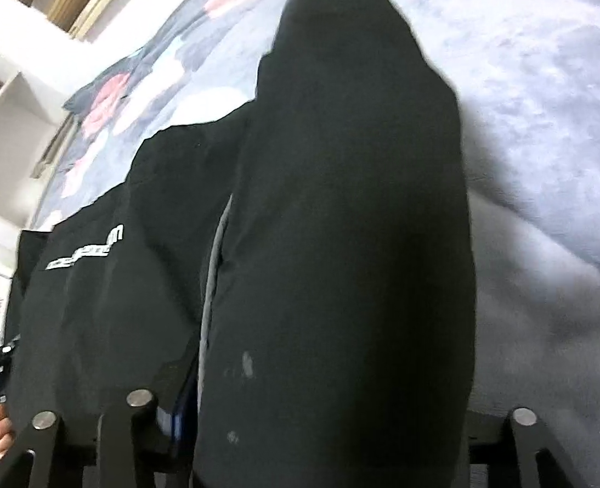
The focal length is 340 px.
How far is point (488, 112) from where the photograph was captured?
16.4 cm

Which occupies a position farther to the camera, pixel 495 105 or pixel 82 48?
pixel 82 48

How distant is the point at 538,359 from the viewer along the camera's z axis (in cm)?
10.6

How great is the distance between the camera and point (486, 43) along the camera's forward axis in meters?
0.187

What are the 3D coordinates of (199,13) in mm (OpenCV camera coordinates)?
(-224, -537, 623)

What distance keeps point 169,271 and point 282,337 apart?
9.5cm

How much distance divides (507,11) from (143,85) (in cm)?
77.4

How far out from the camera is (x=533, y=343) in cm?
10.9

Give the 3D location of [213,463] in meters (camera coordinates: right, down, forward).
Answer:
(-0.018, 0.048, 0.060)

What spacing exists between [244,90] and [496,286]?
0.352 m

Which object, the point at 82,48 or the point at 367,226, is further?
the point at 82,48

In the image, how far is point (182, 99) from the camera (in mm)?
480

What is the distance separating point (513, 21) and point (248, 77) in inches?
12.08

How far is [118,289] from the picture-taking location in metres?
0.150

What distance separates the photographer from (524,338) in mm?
113

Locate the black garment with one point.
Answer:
[339,223]

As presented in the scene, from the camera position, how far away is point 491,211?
5.62 inches

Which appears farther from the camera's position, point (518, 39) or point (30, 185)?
point (30, 185)
